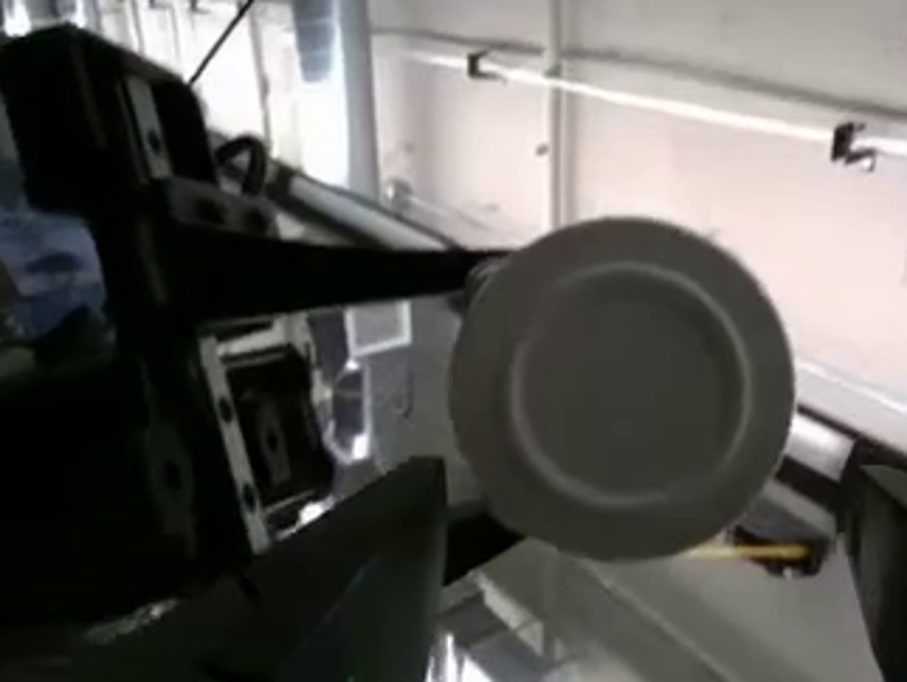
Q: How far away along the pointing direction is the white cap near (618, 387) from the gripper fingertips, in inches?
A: 0.4
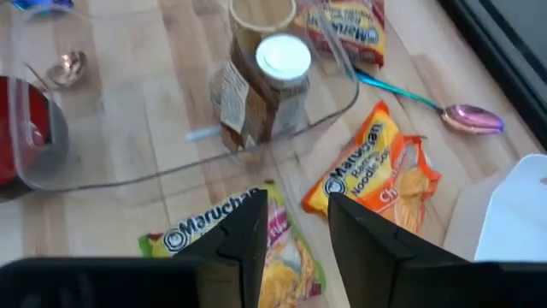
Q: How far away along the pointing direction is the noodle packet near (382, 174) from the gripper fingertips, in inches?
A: 5.8
